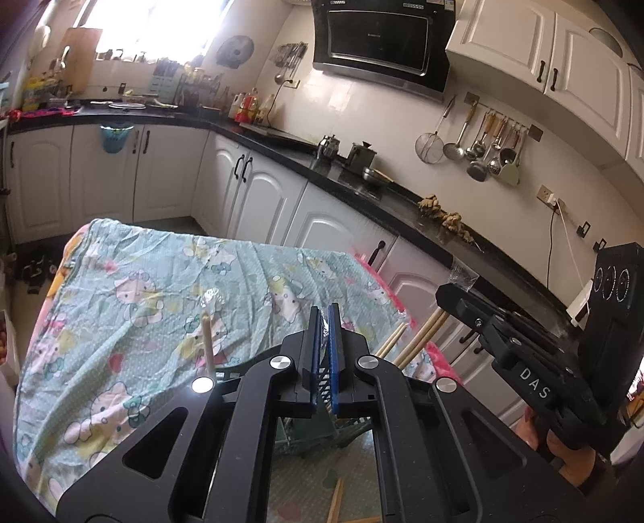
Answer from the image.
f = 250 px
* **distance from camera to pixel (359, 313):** 53.9 cm
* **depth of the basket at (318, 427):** 19.8 cm
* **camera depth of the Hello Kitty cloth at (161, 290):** 36.6 cm
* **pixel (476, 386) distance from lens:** 63.5 cm
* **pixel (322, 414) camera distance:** 21.0 cm
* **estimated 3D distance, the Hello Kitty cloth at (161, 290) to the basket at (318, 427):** 34.0 cm
